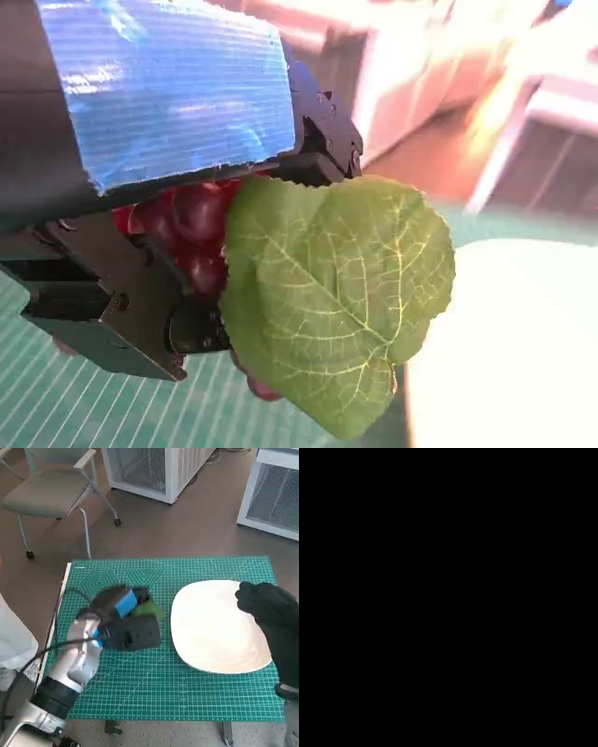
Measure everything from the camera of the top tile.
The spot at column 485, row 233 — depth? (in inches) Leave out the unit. 14.0
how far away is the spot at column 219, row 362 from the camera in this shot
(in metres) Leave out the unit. 0.216
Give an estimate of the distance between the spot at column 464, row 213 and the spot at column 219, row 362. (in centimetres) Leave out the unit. 28.8
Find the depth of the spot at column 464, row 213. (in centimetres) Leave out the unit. 37.8
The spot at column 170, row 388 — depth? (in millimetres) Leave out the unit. 202
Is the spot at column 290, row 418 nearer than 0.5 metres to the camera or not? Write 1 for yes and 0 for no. 1
